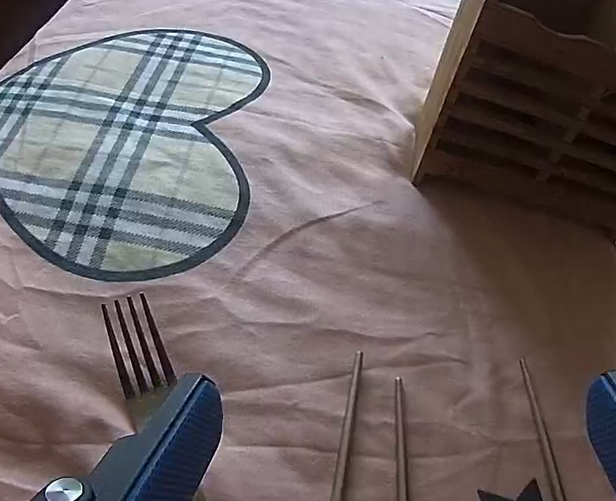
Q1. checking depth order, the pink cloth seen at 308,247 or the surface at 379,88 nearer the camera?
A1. pink cloth seen at 308,247

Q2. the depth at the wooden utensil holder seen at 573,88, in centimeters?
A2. 25.7

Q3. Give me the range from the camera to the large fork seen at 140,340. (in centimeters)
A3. 23.1

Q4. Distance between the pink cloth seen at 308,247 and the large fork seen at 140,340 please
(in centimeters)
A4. 9.8

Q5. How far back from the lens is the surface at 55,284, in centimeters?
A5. 24.3

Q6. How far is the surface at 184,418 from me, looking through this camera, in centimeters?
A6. 10.1

